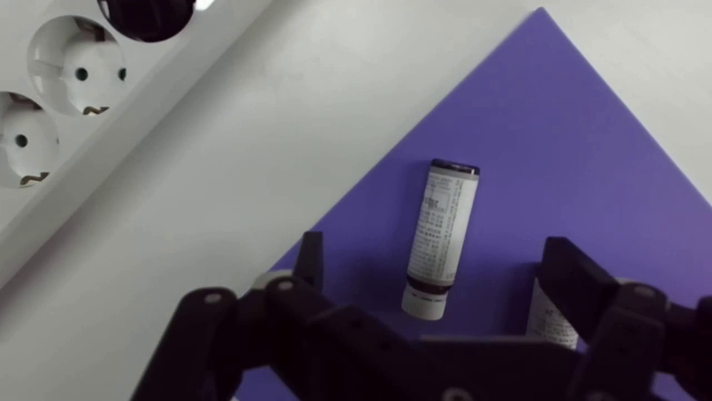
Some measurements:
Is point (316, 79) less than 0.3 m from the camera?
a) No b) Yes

b

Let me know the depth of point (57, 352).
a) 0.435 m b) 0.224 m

b

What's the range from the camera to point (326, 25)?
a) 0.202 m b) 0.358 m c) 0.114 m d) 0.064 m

a

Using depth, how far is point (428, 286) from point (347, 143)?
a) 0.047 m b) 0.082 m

b

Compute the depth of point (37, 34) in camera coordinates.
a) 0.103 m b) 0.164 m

b

